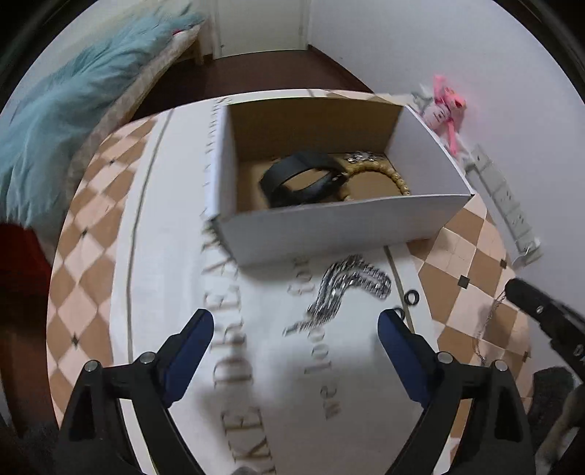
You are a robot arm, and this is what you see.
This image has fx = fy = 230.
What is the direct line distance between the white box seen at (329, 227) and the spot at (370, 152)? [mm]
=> 151 millimetres.
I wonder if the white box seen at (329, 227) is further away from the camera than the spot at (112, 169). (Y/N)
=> N.
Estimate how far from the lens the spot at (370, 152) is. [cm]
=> 22.8 centimetres.
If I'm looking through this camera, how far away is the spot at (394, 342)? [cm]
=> 9.0 centimetres.
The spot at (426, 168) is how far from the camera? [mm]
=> 172 millimetres.
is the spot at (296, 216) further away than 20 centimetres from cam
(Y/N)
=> N.
